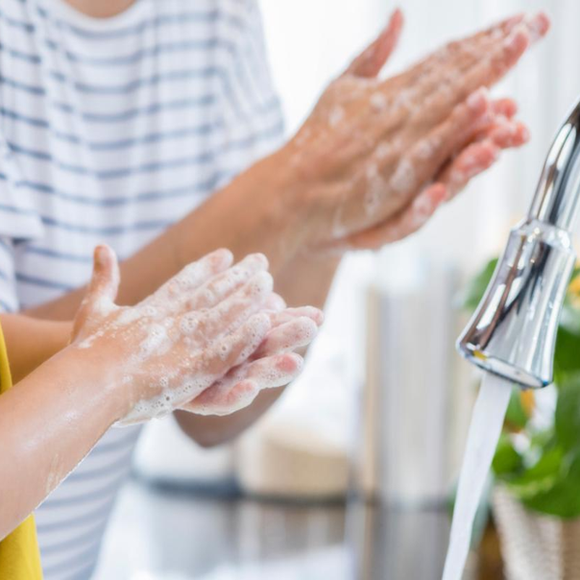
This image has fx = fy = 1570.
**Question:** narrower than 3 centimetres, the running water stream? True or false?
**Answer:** true

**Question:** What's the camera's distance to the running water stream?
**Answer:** 90.7 centimetres

